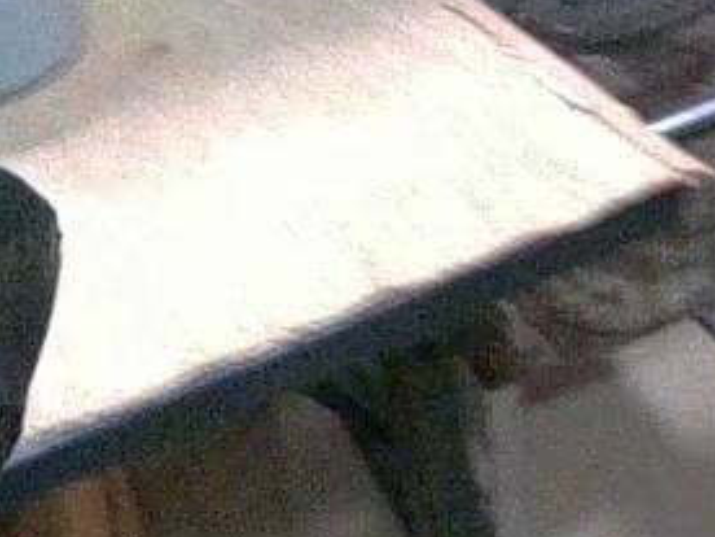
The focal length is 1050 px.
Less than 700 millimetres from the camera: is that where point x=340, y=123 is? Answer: Yep.
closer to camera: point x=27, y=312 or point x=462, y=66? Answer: Point x=27, y=312 is closest.
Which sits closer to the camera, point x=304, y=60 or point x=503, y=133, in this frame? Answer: The nearer one is point x=503, y=133.
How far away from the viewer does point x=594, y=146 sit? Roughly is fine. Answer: I'd estimate 297 millimetres.
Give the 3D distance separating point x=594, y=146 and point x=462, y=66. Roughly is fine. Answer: Around 64 millimetres.
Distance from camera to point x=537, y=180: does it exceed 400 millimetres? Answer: Nope.
